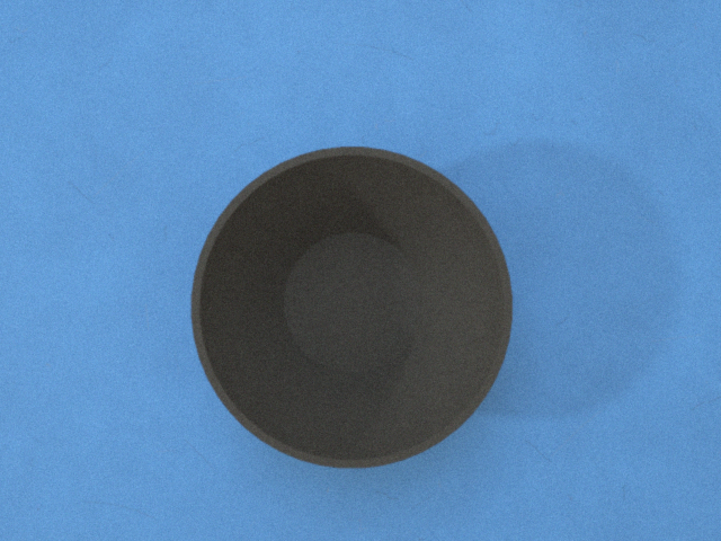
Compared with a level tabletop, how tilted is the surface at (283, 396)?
58 deg
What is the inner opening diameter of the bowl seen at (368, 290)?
0.117 meters
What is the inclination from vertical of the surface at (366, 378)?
37 deg
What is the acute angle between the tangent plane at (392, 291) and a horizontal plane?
0 deg
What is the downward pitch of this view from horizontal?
89 deg
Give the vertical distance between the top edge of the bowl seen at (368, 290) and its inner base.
0.045 meters
